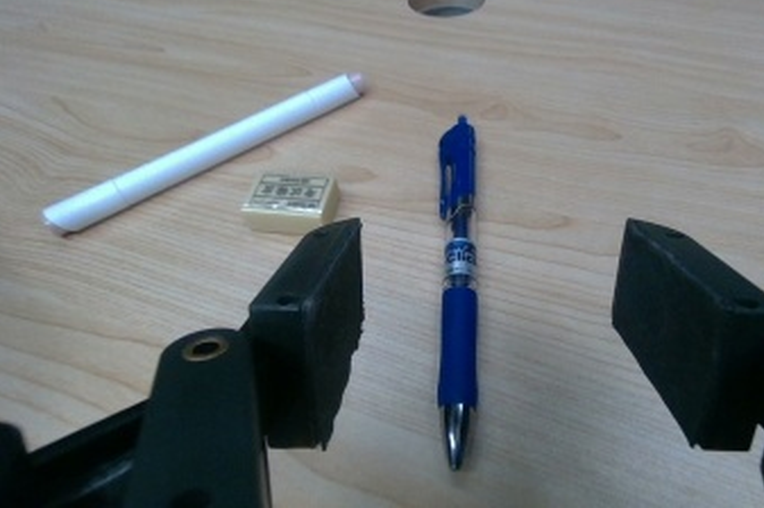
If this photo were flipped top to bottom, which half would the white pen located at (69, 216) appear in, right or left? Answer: Left.
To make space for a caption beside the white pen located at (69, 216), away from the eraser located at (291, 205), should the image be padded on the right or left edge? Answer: Left.
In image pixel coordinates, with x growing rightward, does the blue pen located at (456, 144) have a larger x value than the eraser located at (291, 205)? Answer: Yes.
